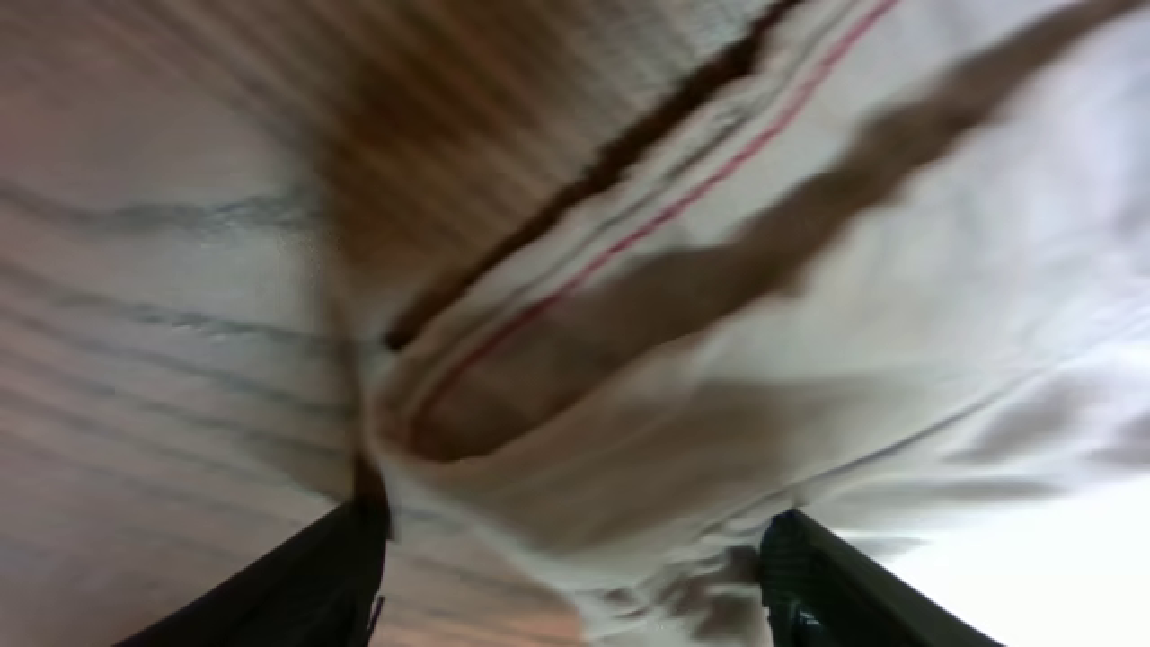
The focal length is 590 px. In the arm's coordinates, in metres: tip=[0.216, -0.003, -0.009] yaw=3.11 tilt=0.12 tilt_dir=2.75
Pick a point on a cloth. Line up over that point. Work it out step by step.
Cloth: at (820, 326)
Where the gripper would land: (572, 532)
Offset right in the image ≈ 0.033 m
Offset up in the image ≈ 0.039 m
Image right, in the arm's axes = (cos(yaw), sin(yaw)) = (cos(3.11), sin(3.11)) = (-1.000, 0.032)
Image up, in the arm's axes = (-sin(yaw), cos(yaw)) = (-0.032, -1.000)
Move = offset right × image right + offset up × image up = 0.033 × (-1.000, 0.032) + 0.039 × (-0.032, -1.000) = (-0.034, -0.038) m
New position = tip + move = (0.216, -0.003) + (-0.034, -0.038) = (0.182, -0.041) m
Length of the move = √((-0.034)² + (-0.038)²) = 0.051 m
Lined up already (within 0.02 m)? 0.051 ≥ 0.02, so no
